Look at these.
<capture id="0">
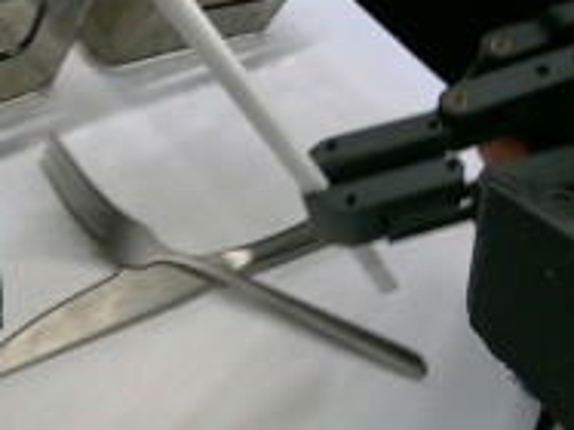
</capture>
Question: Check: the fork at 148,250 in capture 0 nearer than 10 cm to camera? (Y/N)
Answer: N

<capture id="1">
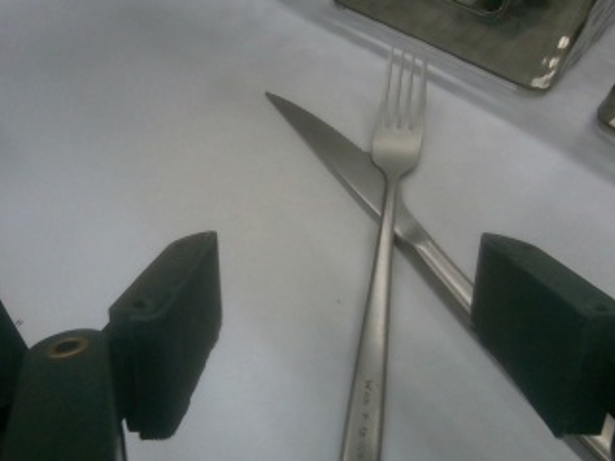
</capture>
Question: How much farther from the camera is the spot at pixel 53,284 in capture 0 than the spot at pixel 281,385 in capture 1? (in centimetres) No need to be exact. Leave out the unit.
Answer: 7

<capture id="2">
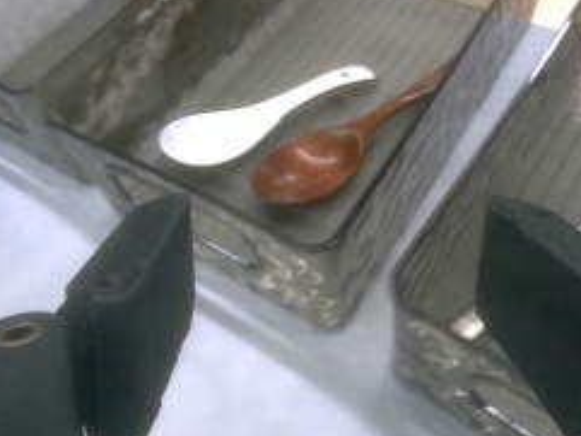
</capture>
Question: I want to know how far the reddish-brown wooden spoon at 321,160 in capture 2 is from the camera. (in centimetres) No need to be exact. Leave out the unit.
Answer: 27

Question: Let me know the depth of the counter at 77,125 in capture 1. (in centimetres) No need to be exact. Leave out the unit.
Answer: 24

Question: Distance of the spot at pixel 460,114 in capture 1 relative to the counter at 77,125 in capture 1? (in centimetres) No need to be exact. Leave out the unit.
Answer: 21

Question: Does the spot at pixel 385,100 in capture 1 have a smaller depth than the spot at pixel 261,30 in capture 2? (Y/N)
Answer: Y

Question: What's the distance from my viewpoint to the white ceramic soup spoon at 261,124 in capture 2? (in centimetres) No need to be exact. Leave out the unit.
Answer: 30

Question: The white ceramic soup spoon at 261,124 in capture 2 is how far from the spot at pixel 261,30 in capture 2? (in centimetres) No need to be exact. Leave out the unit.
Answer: 9

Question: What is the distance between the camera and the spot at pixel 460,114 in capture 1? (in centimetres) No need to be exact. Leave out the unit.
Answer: 22

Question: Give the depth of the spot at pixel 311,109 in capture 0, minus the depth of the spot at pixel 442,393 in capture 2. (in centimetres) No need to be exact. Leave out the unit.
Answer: 19

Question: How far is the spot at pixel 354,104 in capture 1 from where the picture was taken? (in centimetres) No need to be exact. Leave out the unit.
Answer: 23

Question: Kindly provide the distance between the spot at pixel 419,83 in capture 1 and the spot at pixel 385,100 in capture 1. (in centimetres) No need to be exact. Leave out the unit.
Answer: 2

